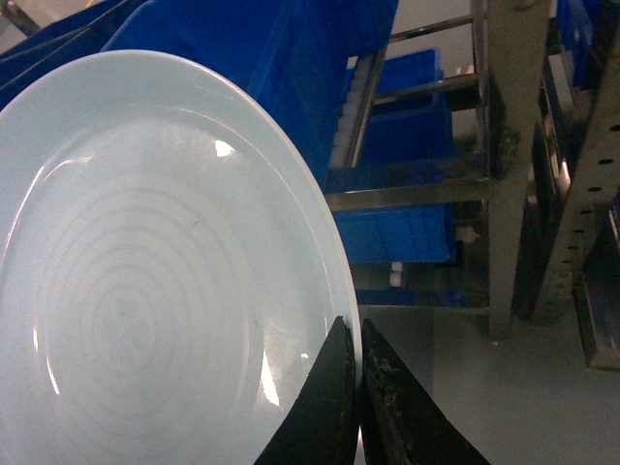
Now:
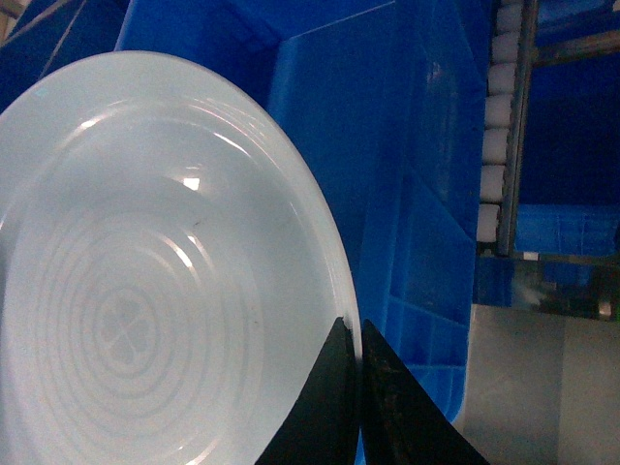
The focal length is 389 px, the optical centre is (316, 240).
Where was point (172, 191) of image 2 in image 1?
moved
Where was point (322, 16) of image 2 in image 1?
[251, 64]
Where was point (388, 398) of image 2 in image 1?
on the gripper
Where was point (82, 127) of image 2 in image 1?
moved
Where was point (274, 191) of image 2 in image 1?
moved
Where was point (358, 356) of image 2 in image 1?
on the gripper
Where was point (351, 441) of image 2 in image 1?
on the gripper
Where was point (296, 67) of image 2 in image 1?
hidden
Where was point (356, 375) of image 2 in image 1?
on the gripper
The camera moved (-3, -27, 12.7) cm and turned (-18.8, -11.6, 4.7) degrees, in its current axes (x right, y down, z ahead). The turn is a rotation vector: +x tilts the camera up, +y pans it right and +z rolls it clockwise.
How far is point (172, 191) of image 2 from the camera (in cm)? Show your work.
Same point in image 1: it moved, so can't triangulate
Depth by eye ≈ 13.0 cm
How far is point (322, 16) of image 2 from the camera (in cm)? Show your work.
Same point in image 1: (251, 64)
Lens distortion: small
With the camera's turn undone = (251, 64) rotated by (18.8, 11.6, -4.7) degrees = (302, -114)
Parallax in y = -114 − 16 = -130 px
Pixels from centre = -114 − 240 = -354 px
Depth = (focal length × move down − pixels from centre × move ahead) ÷ parallax = (389 × (-27) − (-354) × 12.7) ÷ (-130) = (-10503 − (-4495.8)) ÷ (-130) = -6007.2 ÷ (-130) = 46.2 cm
